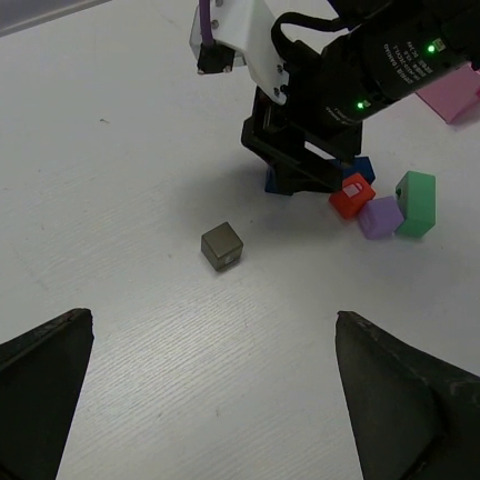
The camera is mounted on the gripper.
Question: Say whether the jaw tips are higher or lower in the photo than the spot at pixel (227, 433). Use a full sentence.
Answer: The jaw tips are higher in the photo.

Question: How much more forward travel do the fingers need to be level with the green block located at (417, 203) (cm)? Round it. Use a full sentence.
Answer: The forward distance from the fingertips along the approach axis to the green block located at (417, 203) is 25 cm.

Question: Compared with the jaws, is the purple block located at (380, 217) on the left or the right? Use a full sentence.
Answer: To center on the purple block located at (380, 217), the arm must translate right.

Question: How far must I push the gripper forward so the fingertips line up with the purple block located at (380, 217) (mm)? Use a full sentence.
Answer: Along the gripper's pointing direction, the purple block located at (380, 217) lies ahead of the fingertips by 228 mm.

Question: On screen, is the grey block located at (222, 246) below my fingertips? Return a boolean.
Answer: False.

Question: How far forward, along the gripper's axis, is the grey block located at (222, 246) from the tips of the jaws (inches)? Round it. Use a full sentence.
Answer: Only counting the approach direction, the grey block located at (222, 246) is forward of the fingertip plane by 7 in.

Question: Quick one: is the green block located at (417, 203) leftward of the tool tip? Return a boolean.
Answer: false

